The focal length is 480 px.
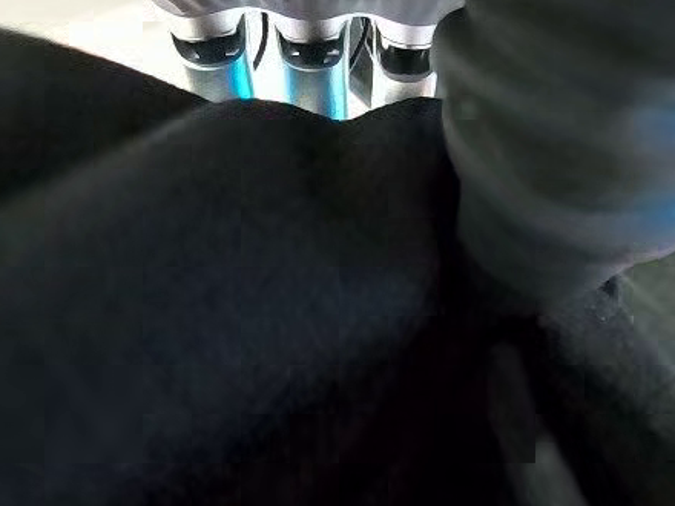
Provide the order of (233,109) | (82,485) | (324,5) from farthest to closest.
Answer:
(324,5)
(233,109)
(82,485)

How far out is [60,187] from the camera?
0.206 feet

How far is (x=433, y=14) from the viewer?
130 mm

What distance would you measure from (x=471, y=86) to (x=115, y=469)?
0.062 m

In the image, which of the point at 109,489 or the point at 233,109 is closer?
the point at 109,489

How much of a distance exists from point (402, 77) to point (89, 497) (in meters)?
0.124

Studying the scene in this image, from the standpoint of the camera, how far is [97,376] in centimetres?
5.1

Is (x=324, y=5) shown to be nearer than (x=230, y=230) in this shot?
No

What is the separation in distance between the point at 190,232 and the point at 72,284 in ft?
0.046

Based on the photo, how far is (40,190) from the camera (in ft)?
0.208

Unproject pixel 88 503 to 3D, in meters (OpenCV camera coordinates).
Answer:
(-0.025, 0.025, 0.047)

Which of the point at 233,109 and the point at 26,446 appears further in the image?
the point at 233,109

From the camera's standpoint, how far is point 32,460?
4.7cm

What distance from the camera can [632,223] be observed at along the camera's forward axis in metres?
0.054

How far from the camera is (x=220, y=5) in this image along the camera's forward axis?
11.4 centimetres

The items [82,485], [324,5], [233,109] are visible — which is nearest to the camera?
[82,485]

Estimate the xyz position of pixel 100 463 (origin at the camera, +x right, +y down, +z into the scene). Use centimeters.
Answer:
(-2.4, 2.1, 4.8)

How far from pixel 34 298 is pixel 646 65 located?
0.069 m

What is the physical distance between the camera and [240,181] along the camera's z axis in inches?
2.52

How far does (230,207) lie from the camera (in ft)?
0.203

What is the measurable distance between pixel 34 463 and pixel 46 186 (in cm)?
3.5

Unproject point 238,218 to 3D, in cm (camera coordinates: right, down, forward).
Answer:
(-1.3, -0.4, 6.2)
